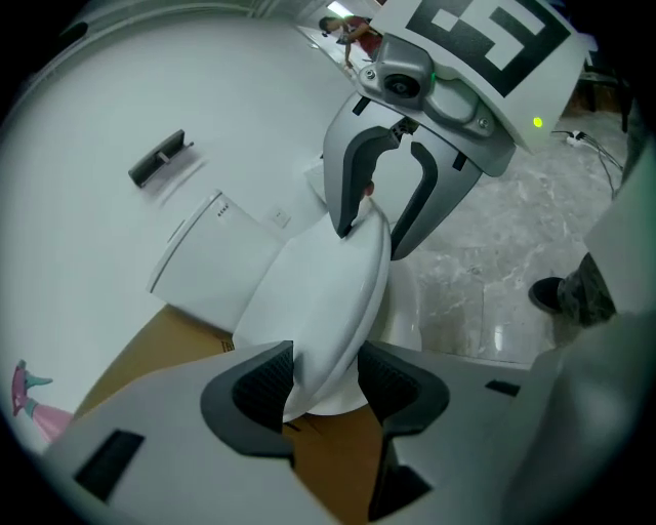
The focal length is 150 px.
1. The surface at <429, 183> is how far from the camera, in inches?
3.5 in
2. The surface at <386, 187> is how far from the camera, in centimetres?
69.3 cm
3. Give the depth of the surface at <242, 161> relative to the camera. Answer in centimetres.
65.7 cm
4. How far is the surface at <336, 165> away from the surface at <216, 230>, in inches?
17.2 in
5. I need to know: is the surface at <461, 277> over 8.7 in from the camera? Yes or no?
yes
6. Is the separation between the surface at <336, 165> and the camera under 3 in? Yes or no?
no
